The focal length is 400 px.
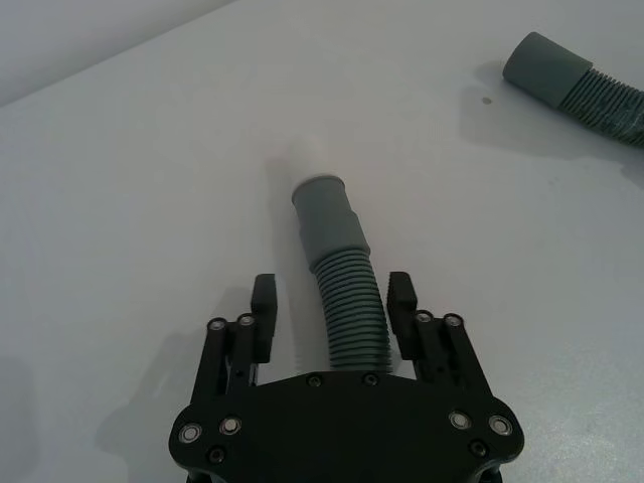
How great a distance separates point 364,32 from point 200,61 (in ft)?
0.334

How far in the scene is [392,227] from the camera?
0.176 metres

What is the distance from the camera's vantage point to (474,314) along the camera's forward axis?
0.527 feet

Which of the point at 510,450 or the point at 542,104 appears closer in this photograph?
the point at 510,450

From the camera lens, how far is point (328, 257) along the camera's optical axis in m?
0.163

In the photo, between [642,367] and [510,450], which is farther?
[642,367]

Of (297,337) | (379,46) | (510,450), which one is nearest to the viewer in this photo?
(510,450)

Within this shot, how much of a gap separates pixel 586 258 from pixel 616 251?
0.021 metres

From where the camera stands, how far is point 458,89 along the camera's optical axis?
0.231 metres

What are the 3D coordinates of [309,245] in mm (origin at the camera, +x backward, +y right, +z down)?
(-168, -5, 1)

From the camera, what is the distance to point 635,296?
0.182 m

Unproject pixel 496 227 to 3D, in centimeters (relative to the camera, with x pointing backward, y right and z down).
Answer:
(-18.4, 8.2, -0.7)

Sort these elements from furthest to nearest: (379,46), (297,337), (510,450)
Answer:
(379,46)
(297,337)
(510,450)

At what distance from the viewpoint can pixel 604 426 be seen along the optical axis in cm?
14.9

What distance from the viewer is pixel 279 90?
0.749 feet

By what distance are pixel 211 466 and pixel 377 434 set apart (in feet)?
0.126

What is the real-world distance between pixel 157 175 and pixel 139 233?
3.4 cm

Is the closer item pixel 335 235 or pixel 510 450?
pixel 510 450

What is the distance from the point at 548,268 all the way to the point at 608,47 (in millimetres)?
218

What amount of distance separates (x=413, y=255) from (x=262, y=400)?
9.5 centimetres

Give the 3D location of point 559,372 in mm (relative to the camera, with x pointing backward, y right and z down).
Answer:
(-156, 95, 52)

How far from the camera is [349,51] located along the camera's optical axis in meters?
0.231

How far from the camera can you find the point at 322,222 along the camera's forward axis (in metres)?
0.168
